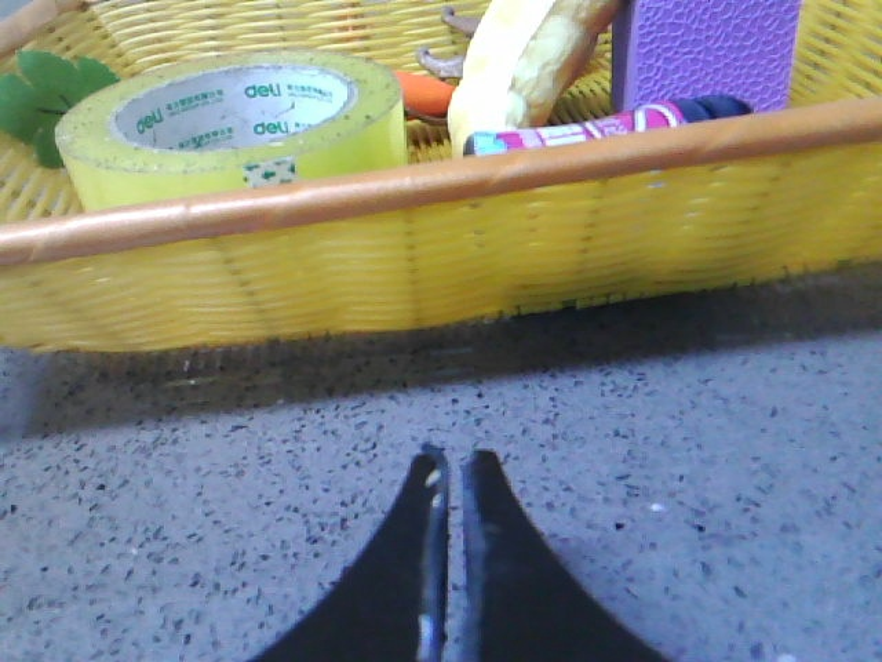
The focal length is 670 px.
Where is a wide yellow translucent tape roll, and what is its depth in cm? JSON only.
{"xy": [236, 127], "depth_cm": 27.0}
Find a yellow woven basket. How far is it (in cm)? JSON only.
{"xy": [415, 264], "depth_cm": 16.8}
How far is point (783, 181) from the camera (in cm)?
15.8
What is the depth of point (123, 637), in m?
0.14
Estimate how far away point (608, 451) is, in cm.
16.7
